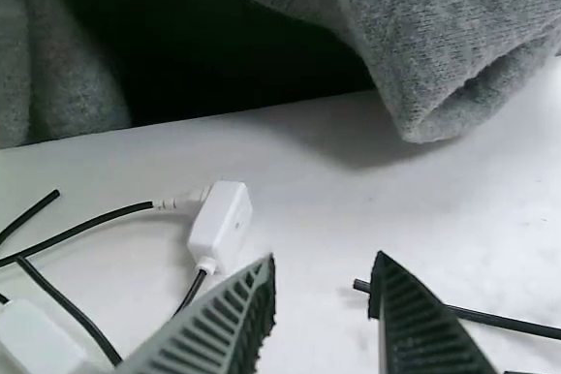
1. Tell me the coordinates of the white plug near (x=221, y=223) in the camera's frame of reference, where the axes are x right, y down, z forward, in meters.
(-0.038, 0.024, 0.229)
